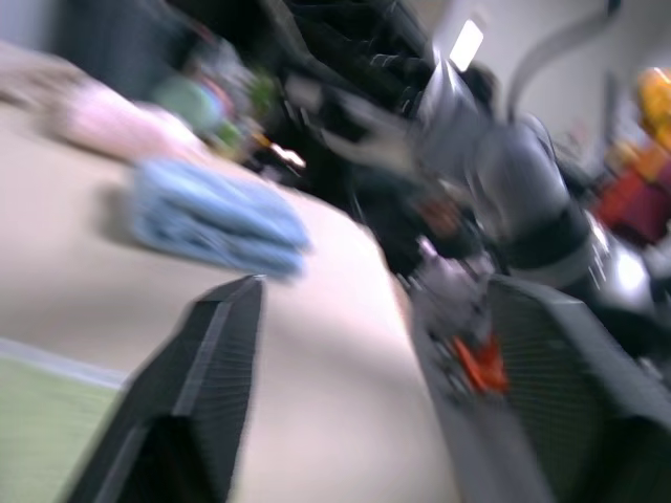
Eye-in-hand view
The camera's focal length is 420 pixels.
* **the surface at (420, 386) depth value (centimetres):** 31.2
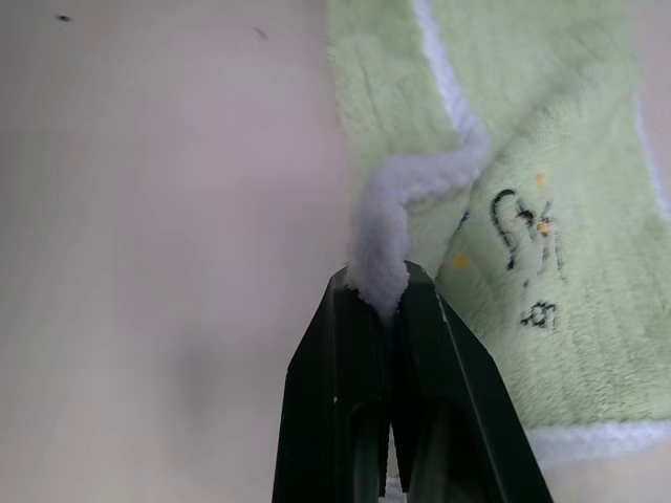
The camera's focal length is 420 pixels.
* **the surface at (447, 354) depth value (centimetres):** 6.3
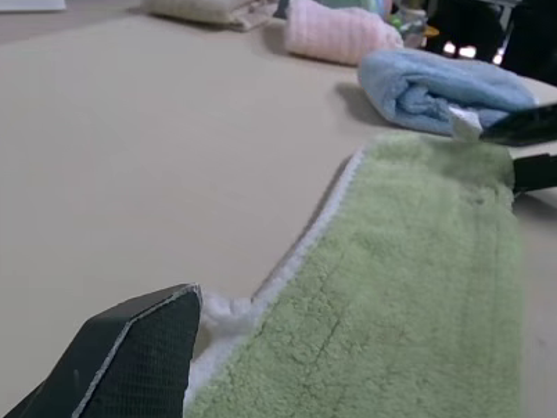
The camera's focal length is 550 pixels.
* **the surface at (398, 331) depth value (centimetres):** 22.1
